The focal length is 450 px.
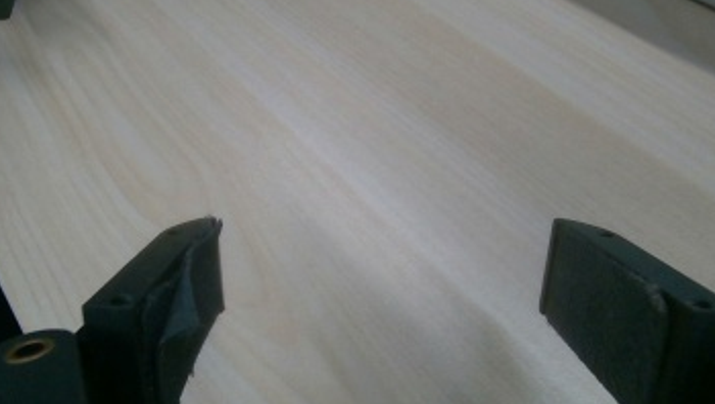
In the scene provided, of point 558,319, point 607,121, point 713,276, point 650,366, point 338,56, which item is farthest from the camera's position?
point 338,56

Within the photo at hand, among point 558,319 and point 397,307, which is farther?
point 397,307

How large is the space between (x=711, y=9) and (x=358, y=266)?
0.567 feet

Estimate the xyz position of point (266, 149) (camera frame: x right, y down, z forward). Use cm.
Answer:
(-3.3, -1.9, 16.1)

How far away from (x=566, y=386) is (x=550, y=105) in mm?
96

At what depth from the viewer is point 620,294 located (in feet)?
0.245

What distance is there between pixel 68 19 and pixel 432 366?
0.219 meters

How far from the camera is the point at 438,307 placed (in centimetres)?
13.0

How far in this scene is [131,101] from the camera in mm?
176

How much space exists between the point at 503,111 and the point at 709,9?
97mm

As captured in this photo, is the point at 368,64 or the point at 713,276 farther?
the point at 368,64

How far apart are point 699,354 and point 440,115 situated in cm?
11.4

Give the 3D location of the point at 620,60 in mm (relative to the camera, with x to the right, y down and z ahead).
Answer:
(98, -53, 171)

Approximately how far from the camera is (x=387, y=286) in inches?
5.27

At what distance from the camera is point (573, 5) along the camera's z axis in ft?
0.610

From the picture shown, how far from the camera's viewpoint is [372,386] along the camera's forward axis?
4.75 inches

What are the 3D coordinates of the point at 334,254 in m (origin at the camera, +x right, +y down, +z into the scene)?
(-0.008, 0.016, 0.140)

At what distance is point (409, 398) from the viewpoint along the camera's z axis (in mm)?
119

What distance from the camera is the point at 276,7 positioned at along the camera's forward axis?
19.7 centimetres

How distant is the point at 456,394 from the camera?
11.9 cm

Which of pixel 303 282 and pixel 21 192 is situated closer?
pixel 303 282

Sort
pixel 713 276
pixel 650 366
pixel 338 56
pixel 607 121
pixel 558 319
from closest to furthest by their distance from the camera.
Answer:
pixel 650 366 → pixel 558 319 → pixel 713 276 → pixel 607 121 → pixel 338 56

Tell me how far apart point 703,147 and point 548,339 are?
87 mm
